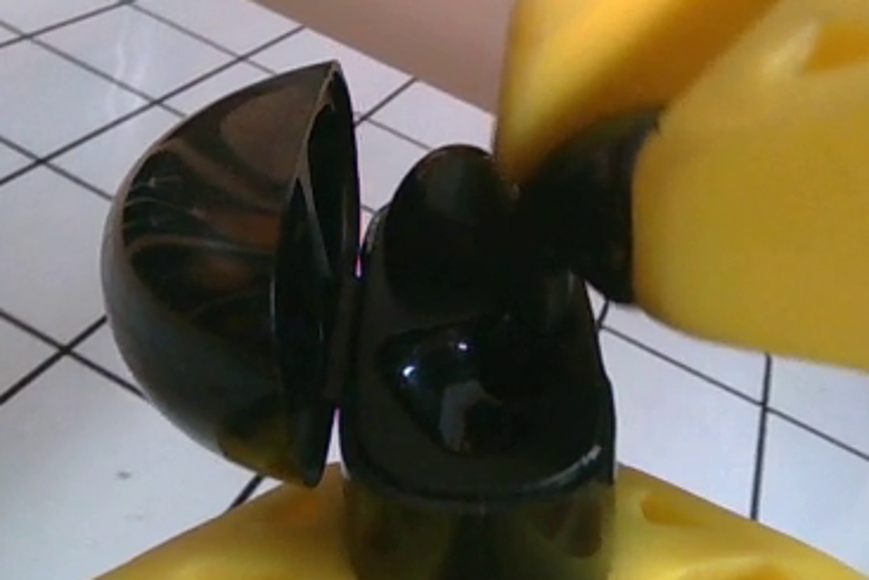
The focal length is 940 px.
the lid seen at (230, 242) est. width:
1.9 cm
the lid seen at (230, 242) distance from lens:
6.3 cm
